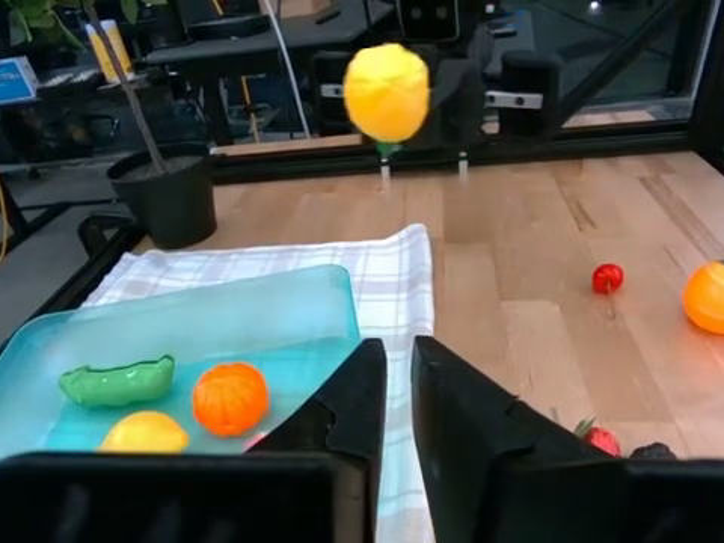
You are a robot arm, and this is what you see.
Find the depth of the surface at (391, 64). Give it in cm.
It's 25.3 centimetres away.
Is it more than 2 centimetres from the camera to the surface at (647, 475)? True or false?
True.
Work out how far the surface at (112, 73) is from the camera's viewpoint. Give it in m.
Its depth is about 1.868 metres.
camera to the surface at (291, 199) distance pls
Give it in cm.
Around 66.3 centimetres.
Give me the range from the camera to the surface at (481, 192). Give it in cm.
Its depth is about 61.5 centimetres.
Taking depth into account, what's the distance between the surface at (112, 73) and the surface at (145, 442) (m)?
approx 1.983 metres
